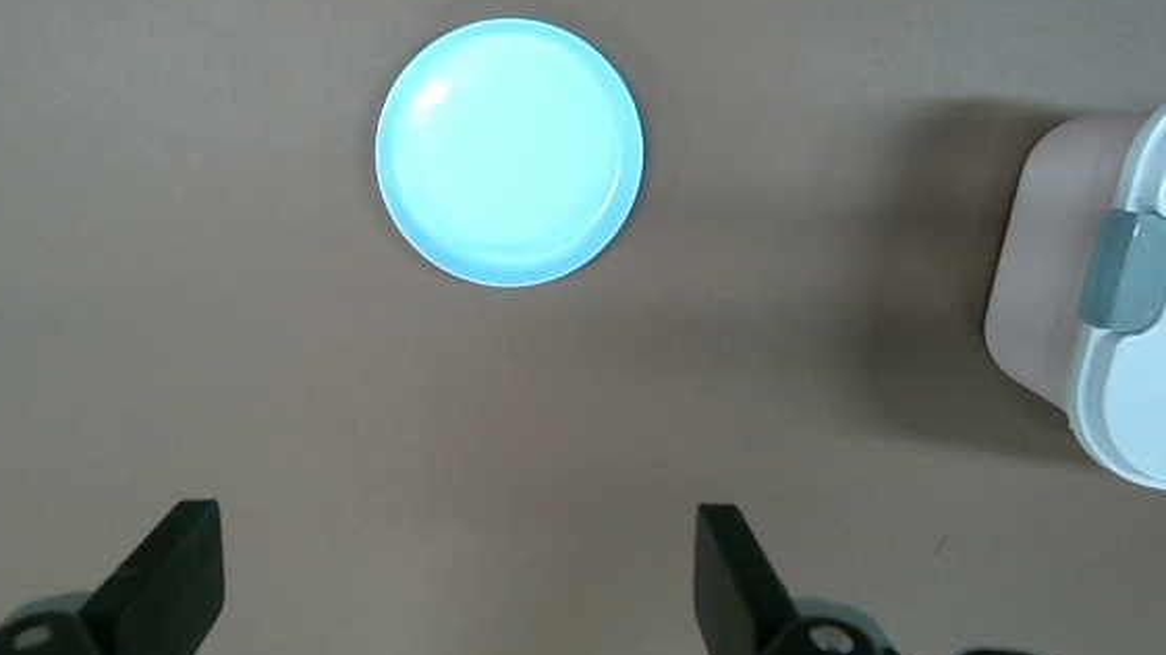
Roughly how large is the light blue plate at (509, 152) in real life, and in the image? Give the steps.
Actual span ≈ 18.7 cm
Edge pixels: (510, 19), (510, 287)
Span in the image = 287 - 19 = 268 px
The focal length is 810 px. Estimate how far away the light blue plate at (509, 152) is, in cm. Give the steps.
Depth = focal length × actual span / span in the image = 810 × 18.7 / 268 = 56.5 cm
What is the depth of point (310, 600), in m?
0.632
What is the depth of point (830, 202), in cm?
58.5
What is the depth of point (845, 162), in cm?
58.0
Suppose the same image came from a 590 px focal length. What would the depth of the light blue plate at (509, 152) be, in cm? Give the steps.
Depth = focal length × actual span / span in the image = 590 × 18.7 / 268 = 41.2 cm
